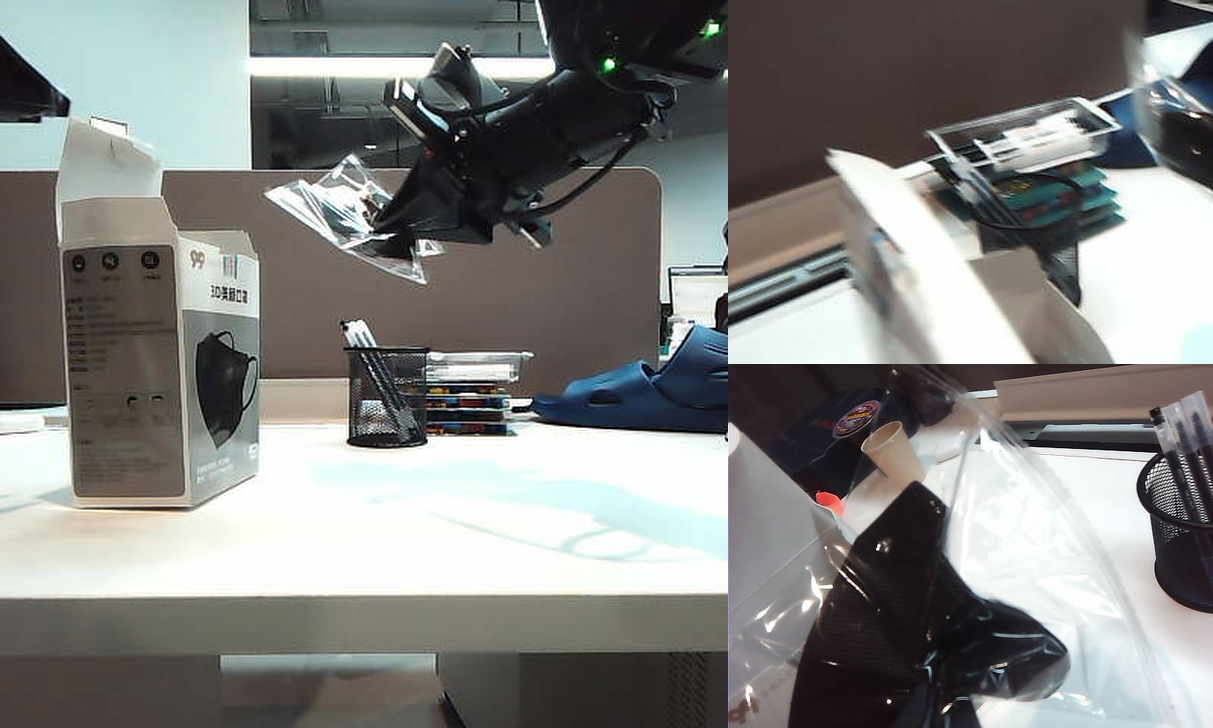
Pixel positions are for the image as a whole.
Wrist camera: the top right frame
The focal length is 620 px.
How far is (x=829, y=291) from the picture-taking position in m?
0.560

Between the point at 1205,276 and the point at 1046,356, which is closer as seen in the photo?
the point at 1046,356

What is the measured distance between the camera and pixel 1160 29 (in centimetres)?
116.5

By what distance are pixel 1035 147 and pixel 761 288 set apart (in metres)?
0.286

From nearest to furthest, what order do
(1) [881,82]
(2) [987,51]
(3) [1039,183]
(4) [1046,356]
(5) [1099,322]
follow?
(4) [1046,356] → (5) [1099,322] → (3) [1039,183] → (1) [881,82] → (2) [987,51]

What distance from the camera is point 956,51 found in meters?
0.694

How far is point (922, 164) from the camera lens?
2.389ft

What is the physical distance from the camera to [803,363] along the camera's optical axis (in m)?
0.481

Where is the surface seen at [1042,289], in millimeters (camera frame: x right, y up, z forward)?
(31, -47, 265)

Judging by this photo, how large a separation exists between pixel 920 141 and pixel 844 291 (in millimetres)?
219

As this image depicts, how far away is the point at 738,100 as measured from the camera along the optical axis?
0.596 meters

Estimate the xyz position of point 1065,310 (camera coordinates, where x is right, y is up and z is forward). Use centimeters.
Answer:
(3.9, -5.3, 24.9)

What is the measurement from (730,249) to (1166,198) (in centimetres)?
43.3

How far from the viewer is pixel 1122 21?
80.4 centimetres

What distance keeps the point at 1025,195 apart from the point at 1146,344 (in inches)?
7.49

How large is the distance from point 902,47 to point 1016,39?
142 mm

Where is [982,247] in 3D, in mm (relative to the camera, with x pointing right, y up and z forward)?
(9, -52, 495)

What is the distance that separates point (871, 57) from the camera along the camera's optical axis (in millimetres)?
646

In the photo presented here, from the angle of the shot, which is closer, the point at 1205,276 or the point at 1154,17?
the point at 1205,276

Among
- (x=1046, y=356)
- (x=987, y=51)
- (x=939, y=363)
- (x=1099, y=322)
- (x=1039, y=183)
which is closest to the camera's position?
(x=939, y=363)

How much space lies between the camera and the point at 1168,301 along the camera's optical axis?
0.488 m

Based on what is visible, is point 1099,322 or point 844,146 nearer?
point 1099,322

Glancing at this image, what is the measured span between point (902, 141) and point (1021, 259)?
1.523 feet
